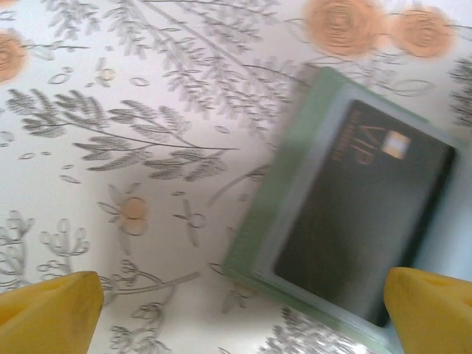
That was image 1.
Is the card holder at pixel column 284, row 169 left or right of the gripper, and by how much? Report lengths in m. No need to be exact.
right by 0.02 m
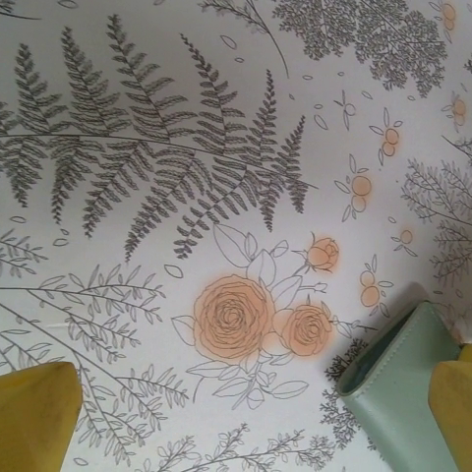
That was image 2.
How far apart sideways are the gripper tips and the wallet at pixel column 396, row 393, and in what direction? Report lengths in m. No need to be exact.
right by 0.07 m
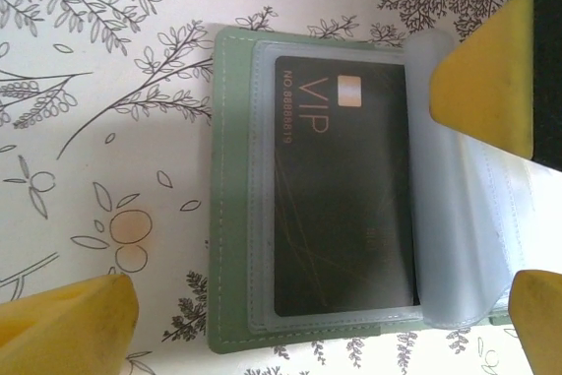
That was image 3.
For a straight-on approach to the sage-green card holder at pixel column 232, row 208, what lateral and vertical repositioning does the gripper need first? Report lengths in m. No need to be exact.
left by 0.03 m; up by 0.00 m
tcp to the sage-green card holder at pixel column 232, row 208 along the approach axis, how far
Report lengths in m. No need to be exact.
roughly 0.03 m
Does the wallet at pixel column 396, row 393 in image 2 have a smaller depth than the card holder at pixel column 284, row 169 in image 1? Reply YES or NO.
NO
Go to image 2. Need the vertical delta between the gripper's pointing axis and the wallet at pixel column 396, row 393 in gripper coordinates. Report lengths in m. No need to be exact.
down by 0.09 m
